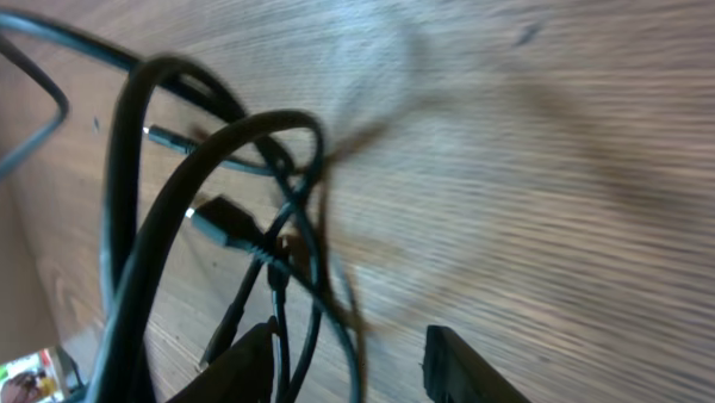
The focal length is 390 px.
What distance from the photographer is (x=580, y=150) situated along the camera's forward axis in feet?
0.351

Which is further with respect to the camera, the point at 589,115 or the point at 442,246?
the point at 442,246

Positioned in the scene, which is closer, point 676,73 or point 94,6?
point 676,73

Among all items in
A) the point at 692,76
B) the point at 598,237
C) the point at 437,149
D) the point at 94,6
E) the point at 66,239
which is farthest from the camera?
the point at 66,239

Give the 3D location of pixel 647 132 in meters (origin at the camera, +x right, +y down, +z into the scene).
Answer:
(0.073, -0.017, 0.097)

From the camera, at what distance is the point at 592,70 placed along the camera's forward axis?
10.1 centimetres

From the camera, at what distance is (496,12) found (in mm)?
111

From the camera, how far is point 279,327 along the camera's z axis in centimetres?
21.7

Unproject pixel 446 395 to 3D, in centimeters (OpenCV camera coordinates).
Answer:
(1.9, 4.1, 8.1)

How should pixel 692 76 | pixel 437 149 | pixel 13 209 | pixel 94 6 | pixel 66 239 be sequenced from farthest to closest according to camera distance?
pixel 13 209 > pixel 66 239 > pixel 94 6 > pixel 437 149 > pixel 692 76

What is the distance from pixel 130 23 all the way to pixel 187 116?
80mm

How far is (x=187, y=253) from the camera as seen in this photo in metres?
0.283

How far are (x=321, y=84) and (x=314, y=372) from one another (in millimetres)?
157

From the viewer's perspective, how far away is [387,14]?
133mm

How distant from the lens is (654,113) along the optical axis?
95 millimetres

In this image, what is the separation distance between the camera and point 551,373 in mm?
129

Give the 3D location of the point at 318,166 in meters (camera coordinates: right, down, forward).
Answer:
(-0.017, -0.016, 0.172)

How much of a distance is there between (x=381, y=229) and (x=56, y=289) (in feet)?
2.467

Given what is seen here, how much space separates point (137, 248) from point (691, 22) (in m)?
0.128

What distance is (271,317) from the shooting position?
0.751ft

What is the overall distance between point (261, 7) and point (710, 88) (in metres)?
0.160

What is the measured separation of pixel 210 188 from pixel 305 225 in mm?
88

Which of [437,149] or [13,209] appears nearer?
[437,149]
